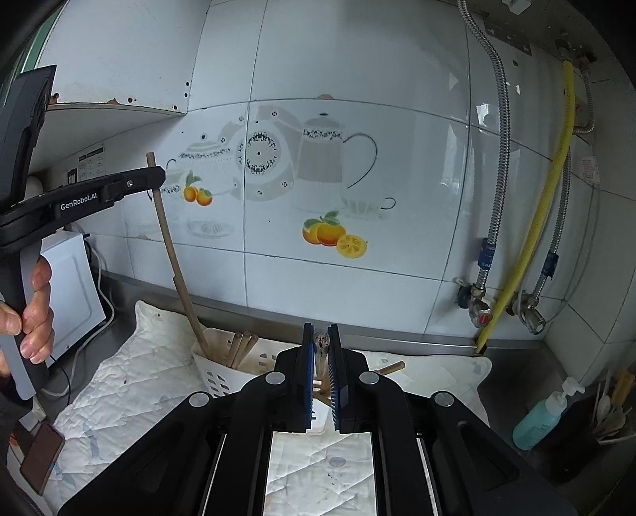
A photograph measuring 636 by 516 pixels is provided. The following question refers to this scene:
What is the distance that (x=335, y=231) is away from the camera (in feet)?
1.189

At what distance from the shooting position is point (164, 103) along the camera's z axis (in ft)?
0.843

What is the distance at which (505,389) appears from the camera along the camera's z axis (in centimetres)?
38.3

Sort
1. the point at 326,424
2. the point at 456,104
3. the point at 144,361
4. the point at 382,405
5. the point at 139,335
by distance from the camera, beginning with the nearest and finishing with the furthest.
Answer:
the point at 382,405
the point at 456,104
the point at 326,424
the point at 144,361
the point at 139,335

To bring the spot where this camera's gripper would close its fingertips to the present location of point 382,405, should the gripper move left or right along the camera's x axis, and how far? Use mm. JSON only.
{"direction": "right", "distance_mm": 18}

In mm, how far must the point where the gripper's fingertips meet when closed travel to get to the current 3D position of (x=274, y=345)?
220

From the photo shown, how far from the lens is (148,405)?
306mm

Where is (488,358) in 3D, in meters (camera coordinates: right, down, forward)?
(0.332, 0.171, 0.367)

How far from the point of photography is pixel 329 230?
36.3 cm

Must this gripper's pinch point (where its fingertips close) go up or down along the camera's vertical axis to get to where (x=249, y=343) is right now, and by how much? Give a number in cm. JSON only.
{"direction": "down", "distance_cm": 3.4}

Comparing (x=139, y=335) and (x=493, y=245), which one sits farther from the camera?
(x=139, y=335)

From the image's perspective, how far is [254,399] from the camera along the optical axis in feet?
0.215

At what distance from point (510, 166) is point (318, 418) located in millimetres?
481

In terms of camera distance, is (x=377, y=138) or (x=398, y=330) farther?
(x=398, y=330)

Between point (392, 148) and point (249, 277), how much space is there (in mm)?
313

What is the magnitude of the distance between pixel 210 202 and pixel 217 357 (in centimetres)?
25.1

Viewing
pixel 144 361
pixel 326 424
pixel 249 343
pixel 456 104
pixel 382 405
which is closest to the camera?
pixel 382 405

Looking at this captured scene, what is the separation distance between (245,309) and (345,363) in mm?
379

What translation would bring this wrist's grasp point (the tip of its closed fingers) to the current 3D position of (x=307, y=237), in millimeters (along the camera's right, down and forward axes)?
(-16, -86, 245)

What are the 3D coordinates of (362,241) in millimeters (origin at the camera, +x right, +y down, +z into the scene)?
(67, -43, 362)

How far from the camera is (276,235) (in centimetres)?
38.1

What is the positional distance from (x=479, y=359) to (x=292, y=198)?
0.437m

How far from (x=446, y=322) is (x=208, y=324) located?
45.3 centimetres

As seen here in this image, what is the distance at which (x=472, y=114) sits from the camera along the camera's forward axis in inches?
9.85

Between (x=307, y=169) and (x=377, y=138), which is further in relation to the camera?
(x=307, y=169)

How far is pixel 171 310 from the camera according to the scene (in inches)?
18.02

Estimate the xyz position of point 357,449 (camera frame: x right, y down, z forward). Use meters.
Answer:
(0.062, 0.276, 0.298)
